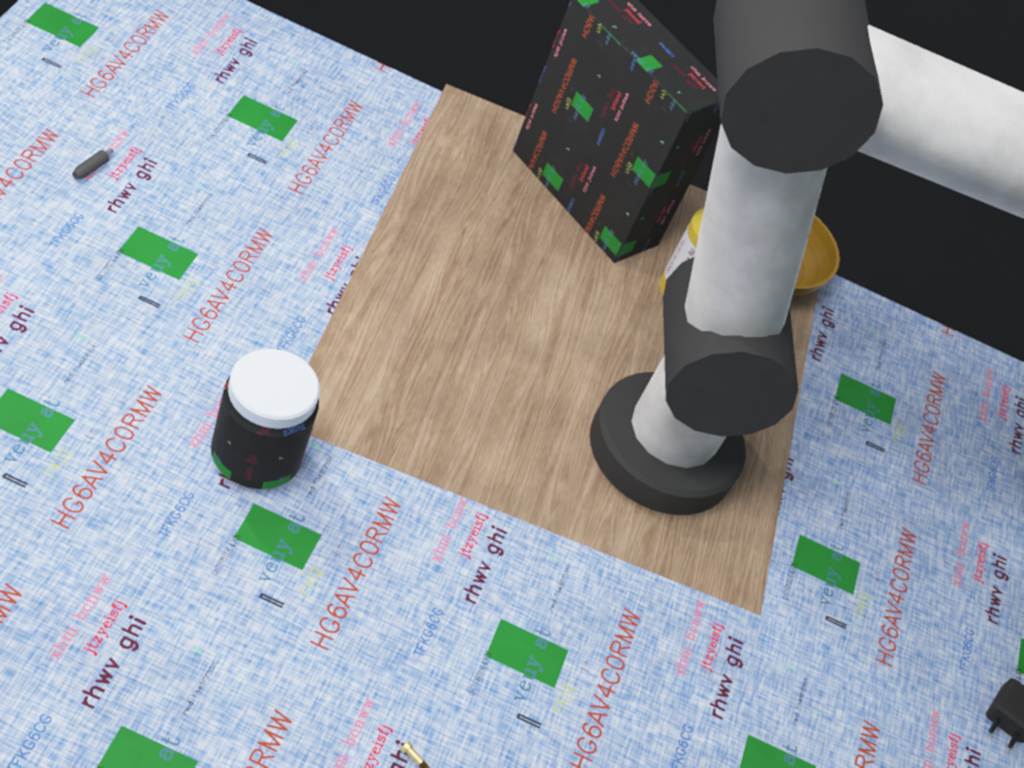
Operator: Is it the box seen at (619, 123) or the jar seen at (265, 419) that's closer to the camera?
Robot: The jar.
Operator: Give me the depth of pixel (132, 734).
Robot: 3.5 ft.
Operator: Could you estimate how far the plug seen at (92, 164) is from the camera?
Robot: 4.5 ft.
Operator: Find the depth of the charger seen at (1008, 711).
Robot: 4.2 ft.
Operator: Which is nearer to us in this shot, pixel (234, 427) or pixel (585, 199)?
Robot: Pixel (234, 427).
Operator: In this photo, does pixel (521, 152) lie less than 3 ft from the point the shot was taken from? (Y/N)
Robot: N.
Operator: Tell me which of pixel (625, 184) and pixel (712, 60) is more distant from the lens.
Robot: Pixel (712, 60).
